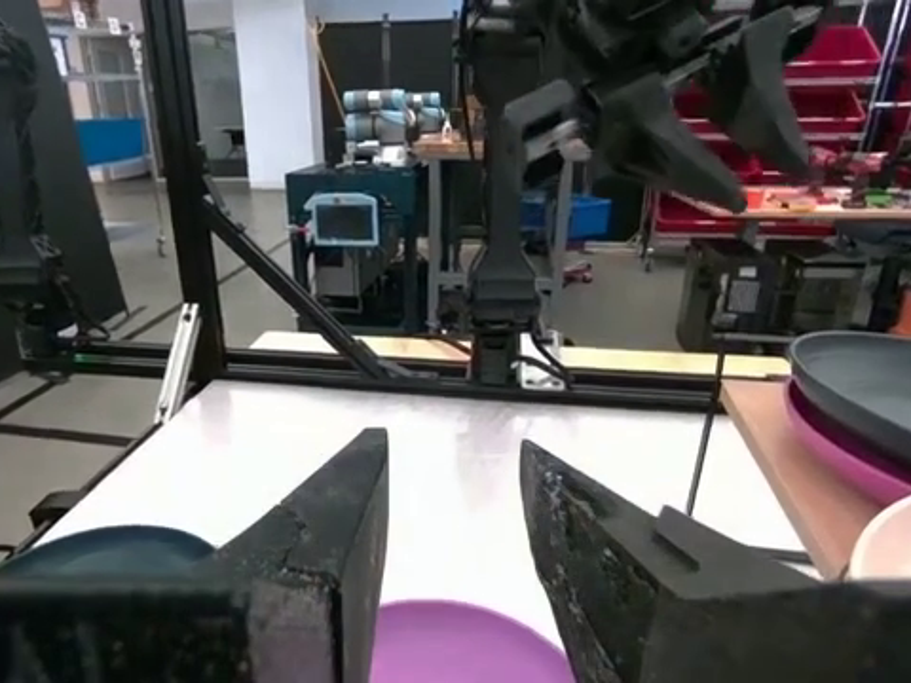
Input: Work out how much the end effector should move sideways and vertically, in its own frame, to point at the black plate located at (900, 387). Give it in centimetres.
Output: Right by 27.8 centimetres, down by 8.7 centimetres
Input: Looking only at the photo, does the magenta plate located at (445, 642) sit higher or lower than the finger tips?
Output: Lower
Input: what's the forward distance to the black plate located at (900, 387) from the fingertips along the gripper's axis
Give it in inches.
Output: 8.4 inches
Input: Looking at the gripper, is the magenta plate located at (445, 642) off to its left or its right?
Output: Right
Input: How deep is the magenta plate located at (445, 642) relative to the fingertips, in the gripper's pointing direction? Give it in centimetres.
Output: 19.5 centimetres
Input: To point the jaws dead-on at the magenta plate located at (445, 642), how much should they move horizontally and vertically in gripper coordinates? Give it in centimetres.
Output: Right by 2.6 centimetres, down by 25.2 centimetres
